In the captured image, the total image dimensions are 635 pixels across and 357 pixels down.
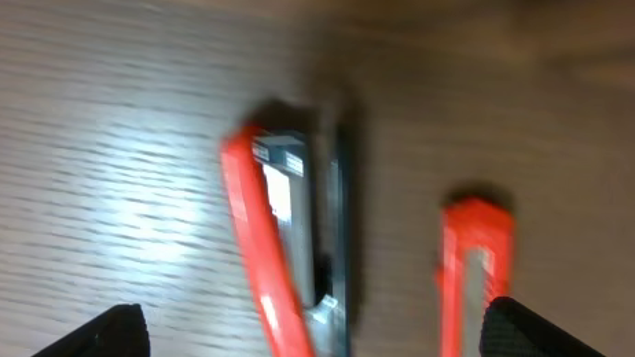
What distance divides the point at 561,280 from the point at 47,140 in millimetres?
204

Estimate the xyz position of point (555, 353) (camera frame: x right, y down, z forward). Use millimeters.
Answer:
(37, 27, 70)

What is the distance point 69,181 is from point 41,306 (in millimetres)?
65

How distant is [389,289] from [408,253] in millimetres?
18

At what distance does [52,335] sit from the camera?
19.8 cm

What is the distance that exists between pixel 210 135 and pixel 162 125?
0.68 inches

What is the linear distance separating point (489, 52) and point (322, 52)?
0.054 meters

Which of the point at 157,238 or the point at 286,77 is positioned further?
the point at 157,238

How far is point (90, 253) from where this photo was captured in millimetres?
180

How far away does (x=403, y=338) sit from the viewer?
191 mm

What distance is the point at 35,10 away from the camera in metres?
0.143

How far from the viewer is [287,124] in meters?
0.156

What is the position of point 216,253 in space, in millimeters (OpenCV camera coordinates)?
(-40, 30, 177)

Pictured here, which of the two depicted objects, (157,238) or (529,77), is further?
(157,238)

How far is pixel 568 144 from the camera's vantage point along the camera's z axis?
0.508ft

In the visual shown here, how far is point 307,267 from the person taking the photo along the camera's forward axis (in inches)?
6.46

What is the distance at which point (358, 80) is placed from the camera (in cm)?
14.9

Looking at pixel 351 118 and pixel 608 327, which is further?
pixel 608 327

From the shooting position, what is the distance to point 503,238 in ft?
0.521

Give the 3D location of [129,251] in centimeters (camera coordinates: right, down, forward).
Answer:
(-7.6, 3.0, 17.9)

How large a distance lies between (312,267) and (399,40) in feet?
0.283
